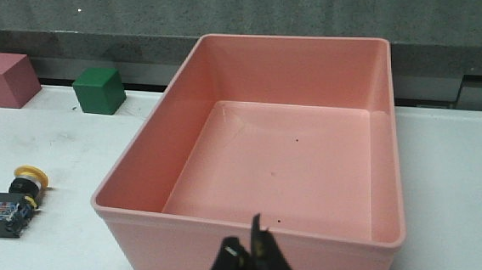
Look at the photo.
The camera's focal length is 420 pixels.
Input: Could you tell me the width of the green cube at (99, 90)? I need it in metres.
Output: 0.067 metres.
